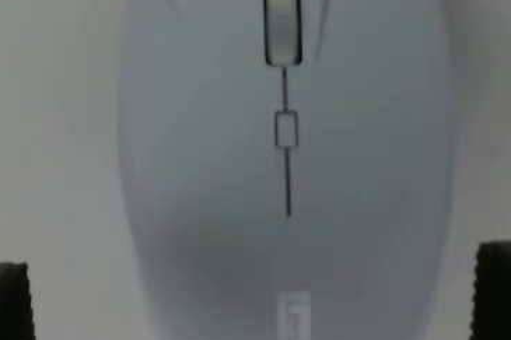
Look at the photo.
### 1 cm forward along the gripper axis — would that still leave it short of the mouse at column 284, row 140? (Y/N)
Y

